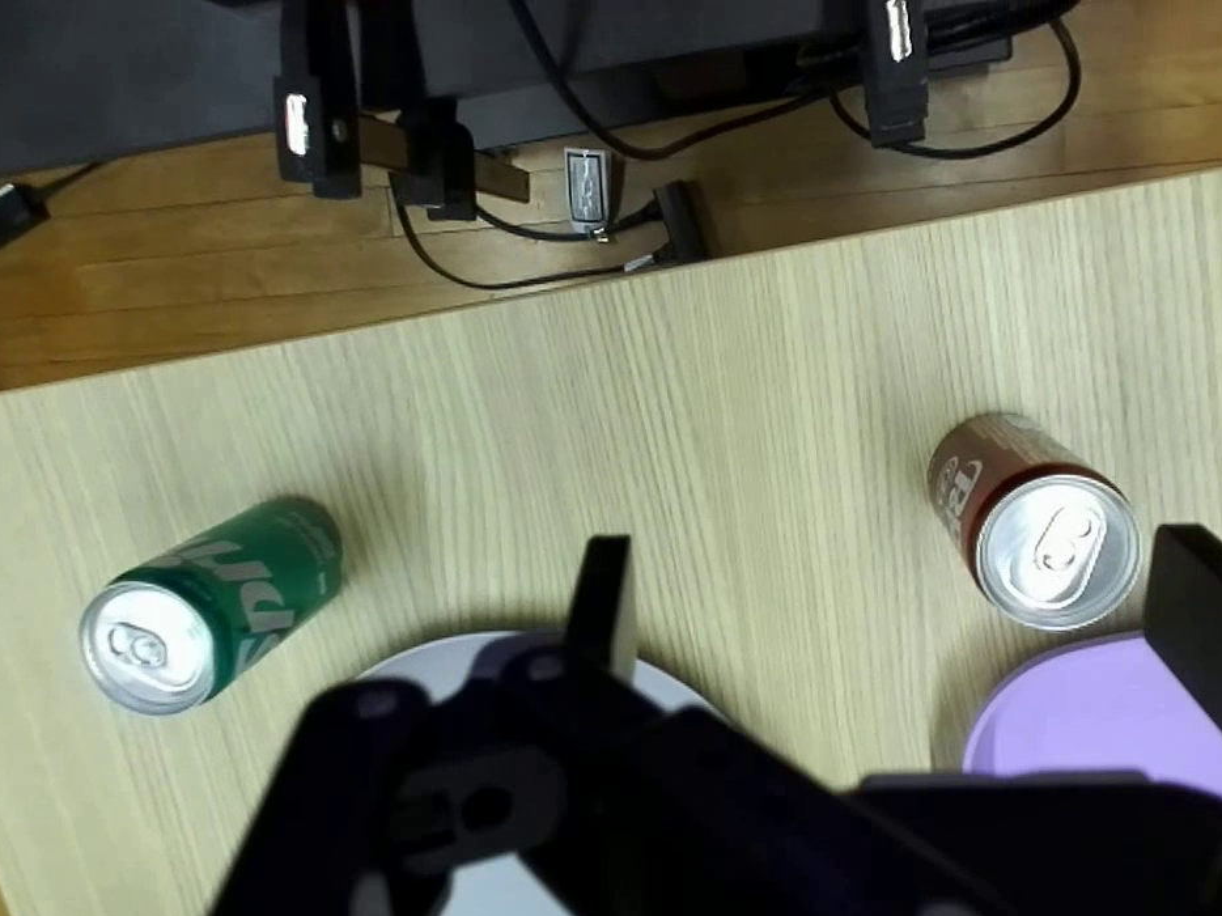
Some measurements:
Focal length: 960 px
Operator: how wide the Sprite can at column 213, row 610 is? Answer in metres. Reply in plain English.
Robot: Edge to edge, the Sprite can at column 213, row 610 spans 0.056 m.
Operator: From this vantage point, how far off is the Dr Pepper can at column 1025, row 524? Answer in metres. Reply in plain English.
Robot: From the lens, the Dr Pepper can at column 1025, row 524 is about 0.323 m away.
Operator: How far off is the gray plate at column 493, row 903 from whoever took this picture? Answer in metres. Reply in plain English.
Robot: The gray plate at column 493, row 903 has a depth from the camera of 0.483 m.
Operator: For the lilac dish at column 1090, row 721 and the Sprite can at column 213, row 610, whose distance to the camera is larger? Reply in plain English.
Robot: For the lilac dish at column 1090, row 721 versus the Sprite can at column 213, row 610, the deeper object is the lilac dish.
